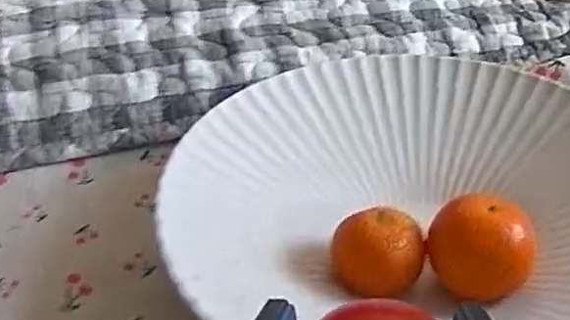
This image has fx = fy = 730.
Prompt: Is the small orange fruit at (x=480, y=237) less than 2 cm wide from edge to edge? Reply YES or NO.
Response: NO

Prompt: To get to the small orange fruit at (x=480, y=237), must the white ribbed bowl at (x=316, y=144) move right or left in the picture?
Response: right

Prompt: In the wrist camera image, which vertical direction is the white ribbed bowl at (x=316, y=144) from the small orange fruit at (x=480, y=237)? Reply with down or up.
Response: up

